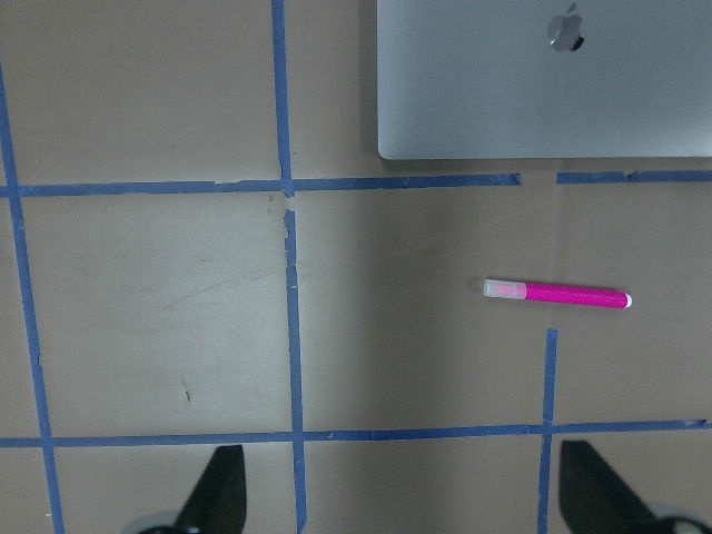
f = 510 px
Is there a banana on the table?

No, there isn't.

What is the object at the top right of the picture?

It is a silver Apple laptop.

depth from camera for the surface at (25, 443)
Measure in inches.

Around 19.4 inches.

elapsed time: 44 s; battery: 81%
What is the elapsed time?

44 s

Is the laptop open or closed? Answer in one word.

Closed

